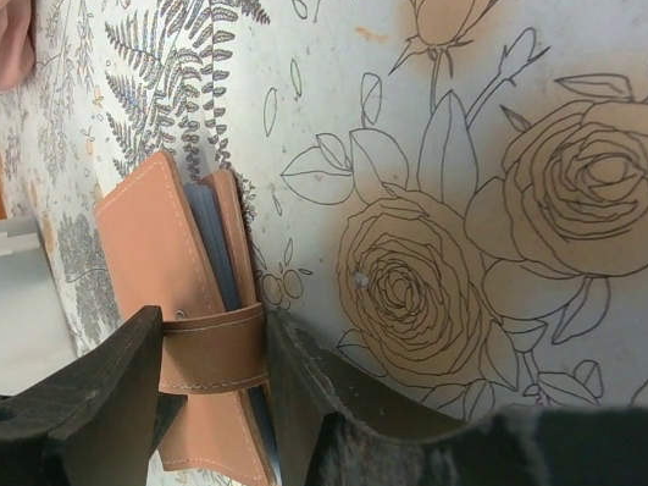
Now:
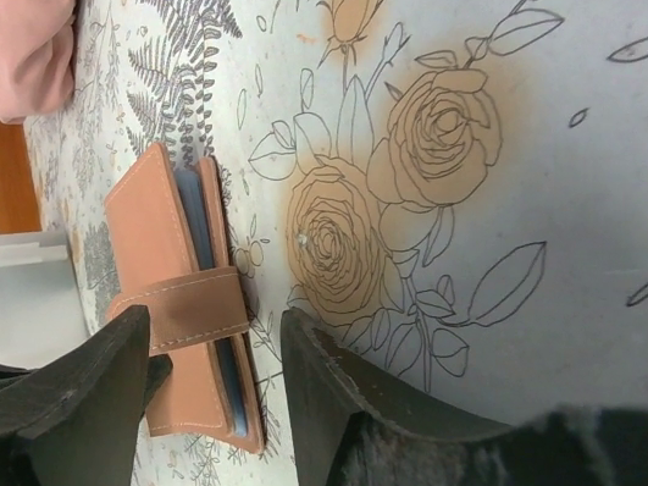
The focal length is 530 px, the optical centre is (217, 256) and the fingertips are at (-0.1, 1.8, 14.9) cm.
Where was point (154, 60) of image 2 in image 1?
[141, 39]
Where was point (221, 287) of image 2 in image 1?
[252, 331]
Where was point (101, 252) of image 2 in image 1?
[81, 246]
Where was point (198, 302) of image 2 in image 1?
[226, 346]
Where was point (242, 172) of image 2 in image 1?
[271, 188]
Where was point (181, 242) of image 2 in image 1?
[198, 270]
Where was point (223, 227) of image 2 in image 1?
[247, 249]
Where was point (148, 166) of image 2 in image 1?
[150, 178]
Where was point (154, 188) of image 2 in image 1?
[160, 205]
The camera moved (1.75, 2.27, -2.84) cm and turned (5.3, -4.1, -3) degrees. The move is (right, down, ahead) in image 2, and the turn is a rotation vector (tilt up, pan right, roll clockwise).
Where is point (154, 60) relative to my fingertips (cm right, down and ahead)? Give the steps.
Same point in image 1: (141, 39)
Lens distortion: small
With the camera's turn undone = (141, 39) rotated by (-5.3, 4.1, 3) degrees = (191, 93)
Parallax in x = 191 - 154 = 37 px
Pixels from centre = 191 - 217 = -26 px
Depth = (focal length * move right - pixels from centre * move ahead) / parallax = (530 * 1.75 - (-26) * (-2.84)) / 37 = (927.5 - 73.84) / 37 = 853.66 / 37 = 23.1 cm
Right of the camera = (x - centre x) * depth / focal length = (154 - 217) * 23.1 / 530 = -2.7 cm
Down from the camera = (y - centre y) * depth / focal length = (60 - 256) * 23.1 / 530 = -8.5 cm
From the fingertips = (right, down, depth) - fingertips = (-2.7, -8.5, 23.1) - (-0.1, 1.8, 14.9) = (-2.6, -10.3, 8.2) cm
Is that point where the fingertips would close? no
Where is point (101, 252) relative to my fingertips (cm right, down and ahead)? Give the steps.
Same point in image 1: (81, 246)
Lens distortion: small
With the camera's turn undone = (81, 246) rotated by (-5.3, 4.1, 3) degrees = (120, 289)
Parallax in y = 289 - 252 = 37 px
Pixels from centre = 289 - 256 = 33 px
Depth = (focal length * move down - pixels from centre * move ahead) / parallax = (530 * 2.27 - 33 * (-2.84)) / 37 = (1203.1 - (-93.72)) / 37 = 1296.82 / 37 = 35.0 cm
Right of the camera = (x - centre x) * depth / focal length = (101 - 217) * 35.0 / 530 = -7.7 cm
Down from the camera = (y - centre y) * depth / focal length = (252 - 256) * 35.0 / 530 = -0.3 cm
From the fingertips = (right, down, depth) - fingertips = (-7.7, -0.3, 35.0) - (-0.1, 1.8, 14.9) = (-7.6, -2.1, 20.1) cm
Is that point where the fingertips would close? no
